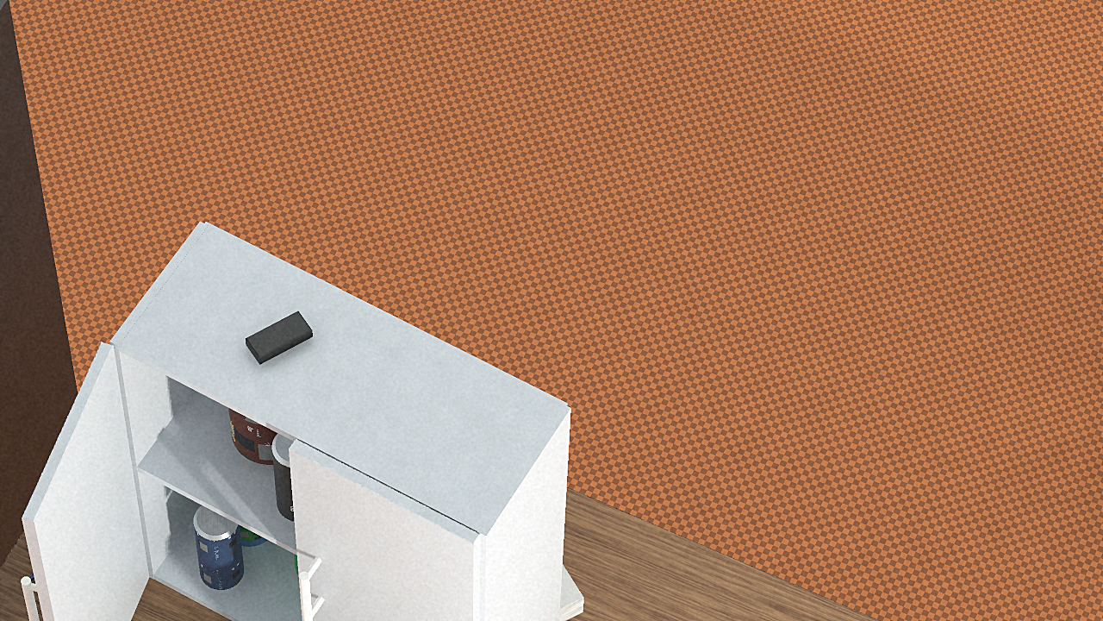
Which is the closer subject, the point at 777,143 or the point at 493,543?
the point at 493,543

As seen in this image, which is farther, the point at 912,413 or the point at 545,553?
the point at 912,413

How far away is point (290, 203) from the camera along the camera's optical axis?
559.1 cm

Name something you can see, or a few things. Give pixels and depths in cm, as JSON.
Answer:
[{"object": "can", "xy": [218, 549], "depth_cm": 419.2}]

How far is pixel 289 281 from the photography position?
389.3 centimetres

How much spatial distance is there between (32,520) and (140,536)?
47.3cm

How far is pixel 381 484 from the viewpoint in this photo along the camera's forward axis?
3762 mm

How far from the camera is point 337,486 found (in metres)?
3.791

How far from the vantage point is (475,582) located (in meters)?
3.807

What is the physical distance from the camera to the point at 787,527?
5306mm

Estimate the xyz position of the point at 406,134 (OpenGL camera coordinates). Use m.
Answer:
(-0.230, 0.278, -5.664)

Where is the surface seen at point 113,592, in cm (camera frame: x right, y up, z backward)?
(-50.8, -32.6, -414.5)

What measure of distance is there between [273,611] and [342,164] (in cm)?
148.5

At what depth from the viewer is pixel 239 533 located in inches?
165.45

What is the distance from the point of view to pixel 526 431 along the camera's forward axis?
12.467 ft

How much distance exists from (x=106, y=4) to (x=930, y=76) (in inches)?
52.54

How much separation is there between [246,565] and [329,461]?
562 mm

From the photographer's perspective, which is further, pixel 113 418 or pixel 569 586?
pixel 569 586
